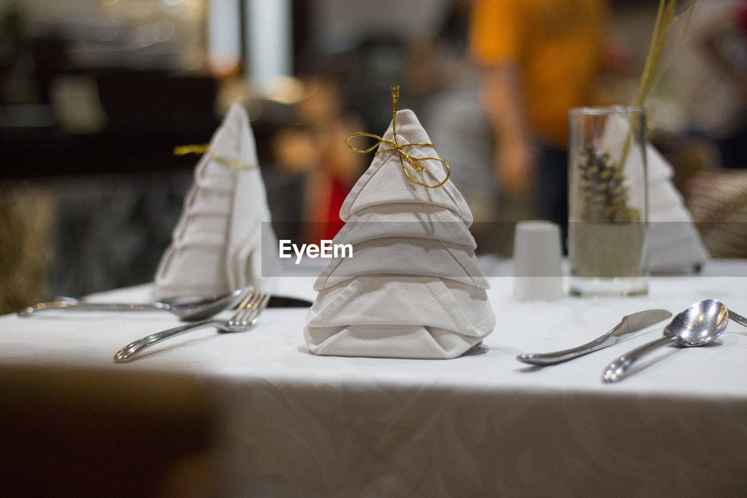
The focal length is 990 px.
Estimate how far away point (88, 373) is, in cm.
69.7
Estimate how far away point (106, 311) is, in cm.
88.3
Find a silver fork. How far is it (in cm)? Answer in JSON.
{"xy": [224, 326], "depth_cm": 78.3}
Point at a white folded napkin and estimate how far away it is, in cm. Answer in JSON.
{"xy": [402, 265], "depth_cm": 70.8}
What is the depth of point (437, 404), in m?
0.64
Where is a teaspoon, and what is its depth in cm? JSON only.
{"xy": [677, 333], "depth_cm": 72.3}
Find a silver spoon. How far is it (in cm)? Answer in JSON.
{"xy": [172, 306], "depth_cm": 86.4}
